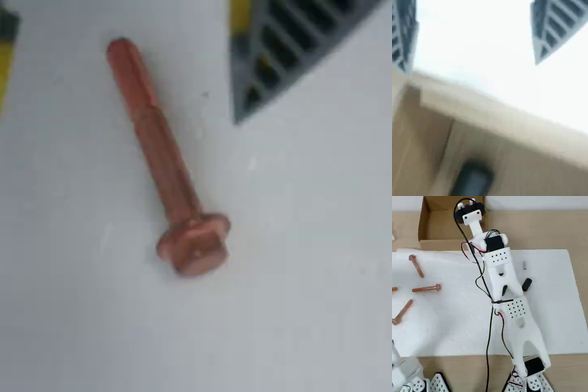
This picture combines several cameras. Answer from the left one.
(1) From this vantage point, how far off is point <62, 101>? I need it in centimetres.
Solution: It's roughly 18.6 centimetres from the lens.
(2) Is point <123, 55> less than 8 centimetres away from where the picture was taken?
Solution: No.
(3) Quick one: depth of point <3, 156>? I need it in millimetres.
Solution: Somewhere near 183 millimetres.
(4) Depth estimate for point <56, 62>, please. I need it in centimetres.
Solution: 18.3 centimetres from the camera.
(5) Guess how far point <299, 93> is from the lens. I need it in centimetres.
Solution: 21.3 centimetres, roughly.
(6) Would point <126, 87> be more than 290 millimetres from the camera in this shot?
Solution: No.
